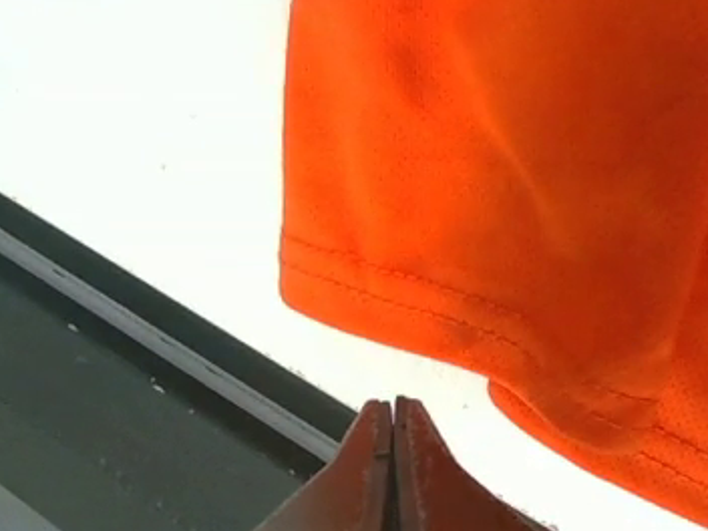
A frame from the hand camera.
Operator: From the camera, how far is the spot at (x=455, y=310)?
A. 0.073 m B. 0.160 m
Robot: B
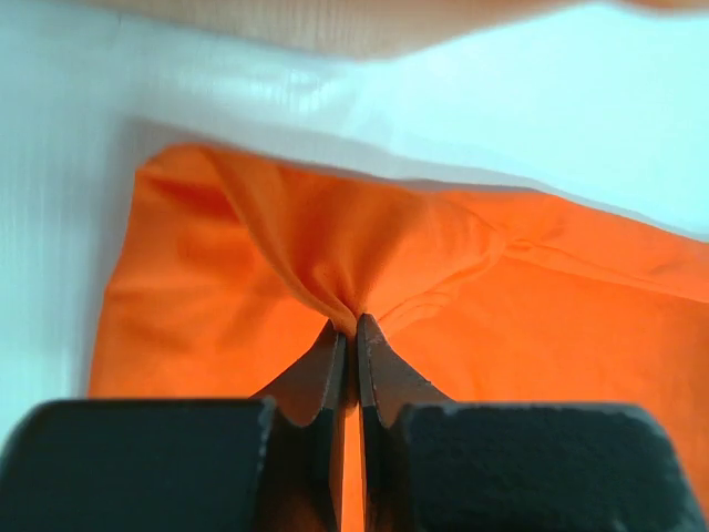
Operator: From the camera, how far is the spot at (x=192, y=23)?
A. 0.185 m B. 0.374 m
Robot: A
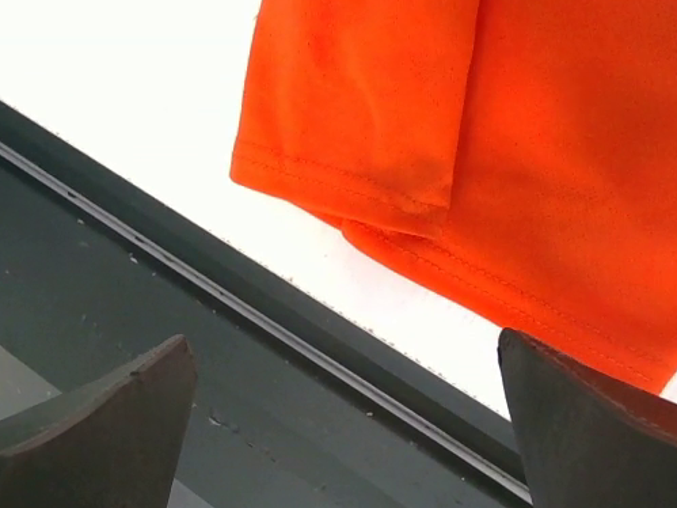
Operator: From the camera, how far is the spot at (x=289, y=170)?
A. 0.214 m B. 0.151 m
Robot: A
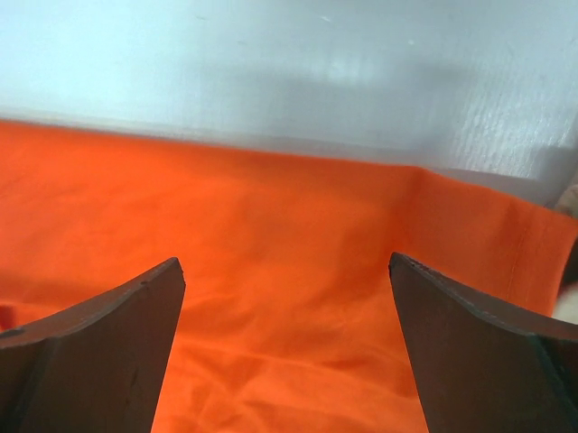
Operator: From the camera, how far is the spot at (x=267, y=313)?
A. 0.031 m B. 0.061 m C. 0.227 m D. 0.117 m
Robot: C
